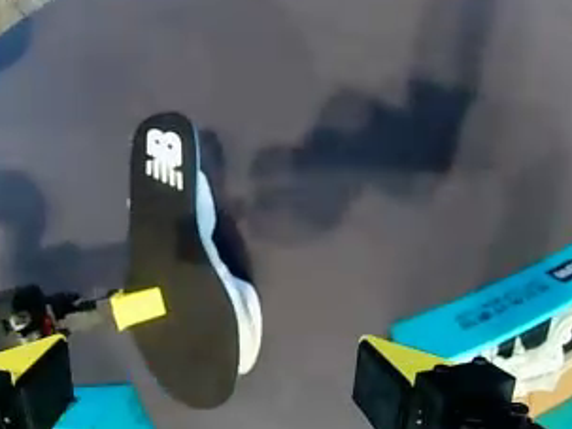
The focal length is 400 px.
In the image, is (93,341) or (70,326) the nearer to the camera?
(70,326)

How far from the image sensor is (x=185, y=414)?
0.576 metres

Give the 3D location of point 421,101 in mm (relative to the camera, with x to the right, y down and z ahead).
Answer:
(186, -146, 499)

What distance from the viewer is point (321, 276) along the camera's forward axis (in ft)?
1.754

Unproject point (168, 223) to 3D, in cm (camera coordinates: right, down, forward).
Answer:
(-9.2, 0.8, 30.6)

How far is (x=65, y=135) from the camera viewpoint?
1.742 feet

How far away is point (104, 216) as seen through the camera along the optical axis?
54.3 cm

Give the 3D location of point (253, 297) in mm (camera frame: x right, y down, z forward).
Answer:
(-41, 112, 532)

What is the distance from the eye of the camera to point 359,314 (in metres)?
0.538

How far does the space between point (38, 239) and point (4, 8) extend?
1432mm

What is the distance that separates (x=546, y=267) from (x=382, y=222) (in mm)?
261

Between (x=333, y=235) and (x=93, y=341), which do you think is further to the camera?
(x=93, y=341)

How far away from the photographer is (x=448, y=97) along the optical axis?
495mm

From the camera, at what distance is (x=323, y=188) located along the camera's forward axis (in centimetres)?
52.0

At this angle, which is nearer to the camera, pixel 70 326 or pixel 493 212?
pixel 70 326

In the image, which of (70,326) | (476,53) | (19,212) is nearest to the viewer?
(70,326)

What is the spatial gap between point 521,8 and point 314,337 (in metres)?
0.578

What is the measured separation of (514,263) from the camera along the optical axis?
0.516 m

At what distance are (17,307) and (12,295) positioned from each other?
1.3 centimetres

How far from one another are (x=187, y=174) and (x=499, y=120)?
0.433 metres

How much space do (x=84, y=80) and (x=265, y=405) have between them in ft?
1.863

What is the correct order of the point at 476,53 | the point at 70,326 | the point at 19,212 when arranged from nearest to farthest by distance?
the point at 70,326 < the point at 476,53 < the point at 19,212

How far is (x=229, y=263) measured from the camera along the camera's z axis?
0.540 metres
